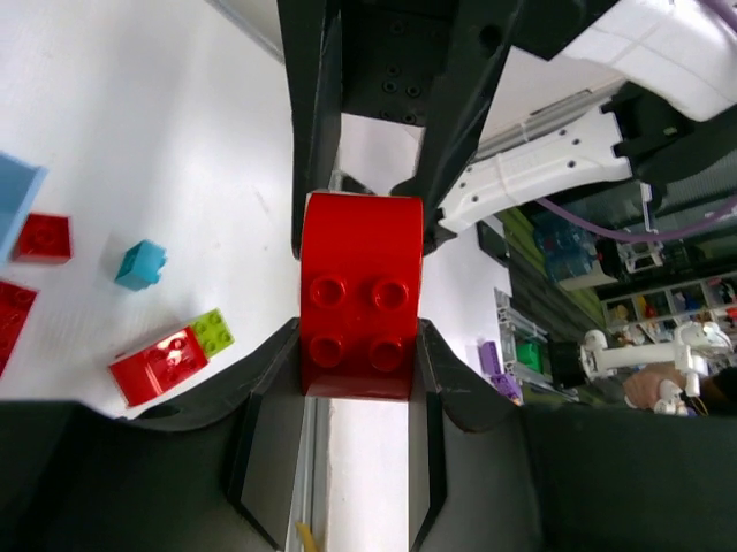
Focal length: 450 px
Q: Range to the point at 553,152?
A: about 44.8 cm
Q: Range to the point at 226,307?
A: about 43.9 cm
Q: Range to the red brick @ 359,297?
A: about 12.2 cm
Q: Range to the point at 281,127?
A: about 57.7 cm
